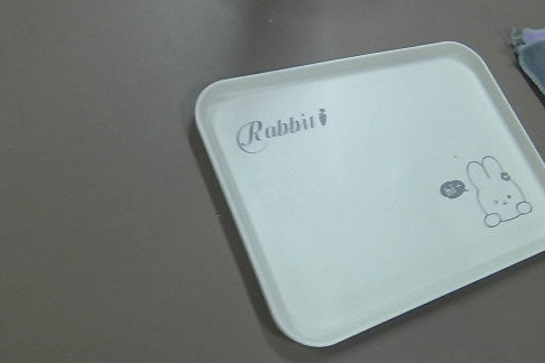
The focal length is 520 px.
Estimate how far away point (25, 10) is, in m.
0.40
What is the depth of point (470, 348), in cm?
40.5
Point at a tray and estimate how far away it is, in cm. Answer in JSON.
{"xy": [385, 180], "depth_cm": 44.0}
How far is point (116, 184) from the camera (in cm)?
36.7
